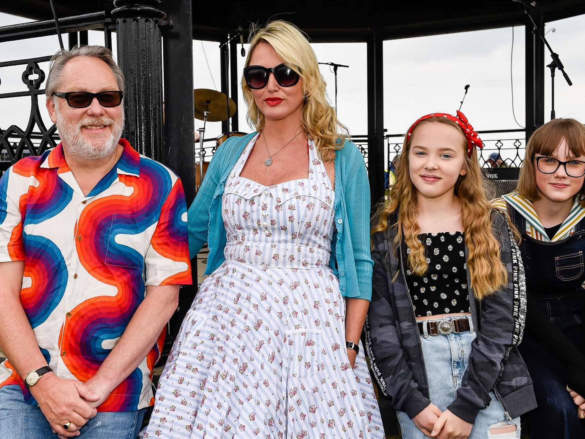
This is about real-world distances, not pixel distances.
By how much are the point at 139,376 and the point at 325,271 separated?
66 centimetres

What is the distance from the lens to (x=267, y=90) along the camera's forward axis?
171 cm

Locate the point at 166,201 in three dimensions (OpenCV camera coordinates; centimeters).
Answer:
(-39, -6, 156)

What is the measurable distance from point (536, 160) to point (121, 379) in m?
1.60

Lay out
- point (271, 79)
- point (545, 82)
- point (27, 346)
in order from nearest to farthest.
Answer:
1. point (27, 346)
2. point (271, 79)
3. point (545, 82)

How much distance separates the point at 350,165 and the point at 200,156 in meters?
5.38

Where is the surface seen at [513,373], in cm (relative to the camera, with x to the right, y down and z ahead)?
(70, 49, 156)

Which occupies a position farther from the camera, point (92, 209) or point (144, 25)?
point (144, 25)

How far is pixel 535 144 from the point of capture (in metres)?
1.86

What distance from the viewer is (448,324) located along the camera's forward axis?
5.32 feet

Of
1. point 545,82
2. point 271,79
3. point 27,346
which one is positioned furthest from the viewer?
point 545,82

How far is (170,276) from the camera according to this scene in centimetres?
152

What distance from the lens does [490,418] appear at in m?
1.52

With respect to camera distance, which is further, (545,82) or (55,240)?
(545,82)

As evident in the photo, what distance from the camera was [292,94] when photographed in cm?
172

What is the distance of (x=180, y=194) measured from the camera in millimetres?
1601

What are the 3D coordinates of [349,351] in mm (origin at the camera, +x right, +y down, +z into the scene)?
(182, 420, 1581)

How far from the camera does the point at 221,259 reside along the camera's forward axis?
1.82 meters

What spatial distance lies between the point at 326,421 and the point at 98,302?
29.0 inches

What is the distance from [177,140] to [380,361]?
3.55 ft

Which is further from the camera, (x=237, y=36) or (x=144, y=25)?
(x=237, y=36)

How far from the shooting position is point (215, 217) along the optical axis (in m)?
1.77

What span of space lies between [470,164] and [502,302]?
0.51m
